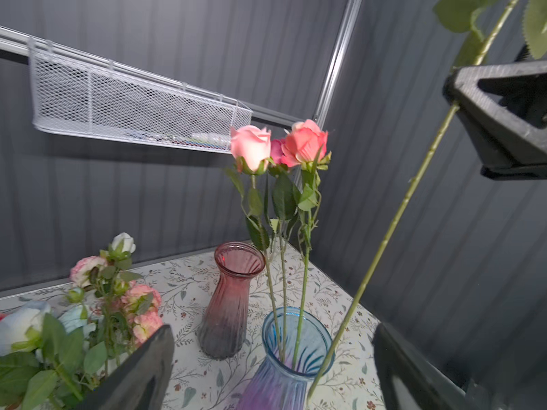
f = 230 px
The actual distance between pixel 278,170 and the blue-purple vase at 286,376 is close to 10.1 inches.
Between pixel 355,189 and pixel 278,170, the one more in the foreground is pixel 278,170.
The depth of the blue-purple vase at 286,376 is 10.7 inches.
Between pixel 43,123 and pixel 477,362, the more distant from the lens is pixel 477,362.
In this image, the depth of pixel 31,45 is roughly 14.2 inches.
